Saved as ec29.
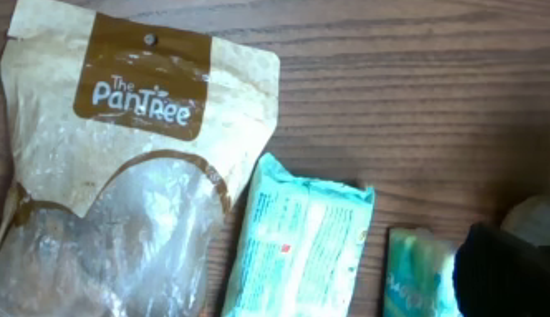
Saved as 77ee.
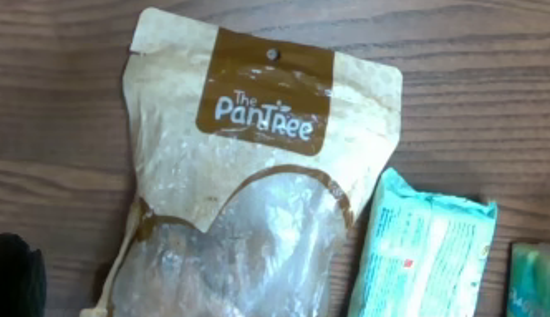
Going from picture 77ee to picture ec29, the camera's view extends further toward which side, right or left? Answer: right
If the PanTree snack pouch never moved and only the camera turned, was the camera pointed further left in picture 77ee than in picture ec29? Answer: yes
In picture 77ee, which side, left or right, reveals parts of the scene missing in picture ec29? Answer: left
